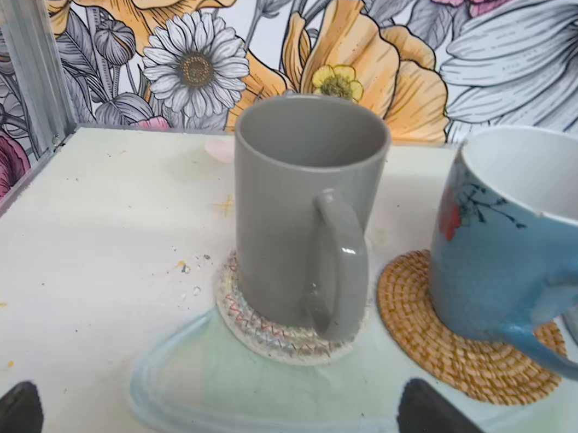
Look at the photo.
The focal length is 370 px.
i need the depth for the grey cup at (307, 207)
around 18.0 cm
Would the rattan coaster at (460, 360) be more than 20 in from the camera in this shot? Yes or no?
no
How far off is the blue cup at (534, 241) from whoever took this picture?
around 19.0 cm
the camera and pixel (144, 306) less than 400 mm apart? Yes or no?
yes
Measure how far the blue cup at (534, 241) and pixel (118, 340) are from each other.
around 23.0 cm
